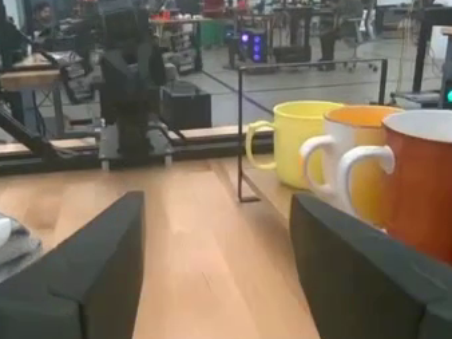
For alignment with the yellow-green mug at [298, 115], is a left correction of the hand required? no
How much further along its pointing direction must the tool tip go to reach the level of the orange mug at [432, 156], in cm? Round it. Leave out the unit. 18
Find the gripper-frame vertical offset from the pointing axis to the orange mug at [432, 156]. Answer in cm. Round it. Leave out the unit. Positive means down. 5
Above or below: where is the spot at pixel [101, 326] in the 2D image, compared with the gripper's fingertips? below
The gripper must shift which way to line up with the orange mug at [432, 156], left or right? right
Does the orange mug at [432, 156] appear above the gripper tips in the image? yes
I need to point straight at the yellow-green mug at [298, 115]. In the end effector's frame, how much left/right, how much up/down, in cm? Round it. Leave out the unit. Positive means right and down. 13, 8
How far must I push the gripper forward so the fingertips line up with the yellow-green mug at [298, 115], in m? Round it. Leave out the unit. 0.37
